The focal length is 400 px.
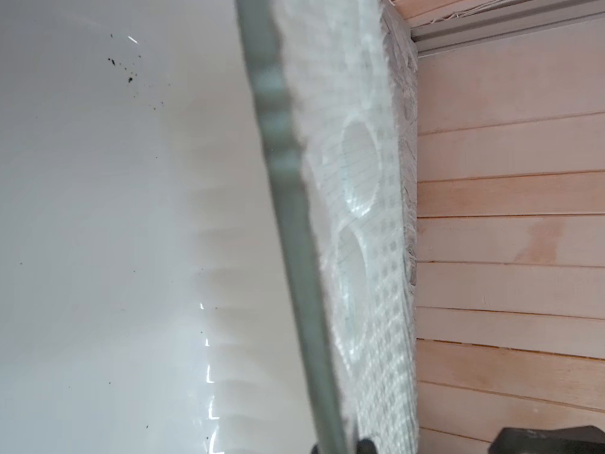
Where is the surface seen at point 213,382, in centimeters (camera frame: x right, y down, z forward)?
(-5.0, 8.5, 24.2)

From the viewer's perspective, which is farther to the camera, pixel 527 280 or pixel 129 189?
pixel 527 280

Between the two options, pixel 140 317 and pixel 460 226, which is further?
pixel 460 226

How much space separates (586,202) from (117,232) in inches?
21.83

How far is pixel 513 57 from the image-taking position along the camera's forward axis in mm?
535

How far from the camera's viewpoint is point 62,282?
180 mm

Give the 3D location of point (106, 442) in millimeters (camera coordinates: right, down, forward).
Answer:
(-87, 92, 195)

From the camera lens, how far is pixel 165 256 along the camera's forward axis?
0.217 m

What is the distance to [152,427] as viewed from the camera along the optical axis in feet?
0.704

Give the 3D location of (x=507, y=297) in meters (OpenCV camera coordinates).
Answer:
(0.303, 0.098, 0.562)

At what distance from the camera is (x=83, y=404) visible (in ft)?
0.615

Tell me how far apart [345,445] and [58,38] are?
0.183 metres

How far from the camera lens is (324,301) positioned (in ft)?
0.222

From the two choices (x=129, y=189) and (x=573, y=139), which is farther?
(x=573, y=139)

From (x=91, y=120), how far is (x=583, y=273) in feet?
1.895

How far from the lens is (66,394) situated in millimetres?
182

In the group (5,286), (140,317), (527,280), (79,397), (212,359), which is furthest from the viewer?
(527,280)

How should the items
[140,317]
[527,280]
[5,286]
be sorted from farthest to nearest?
[527,280] > [140,317] > [5,286]

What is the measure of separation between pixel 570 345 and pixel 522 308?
0.075 metres

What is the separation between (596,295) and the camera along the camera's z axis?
0.499 metres

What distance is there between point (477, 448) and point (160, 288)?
0.587 meters

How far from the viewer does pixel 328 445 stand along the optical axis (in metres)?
0.072

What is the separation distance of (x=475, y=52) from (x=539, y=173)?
18.7cm
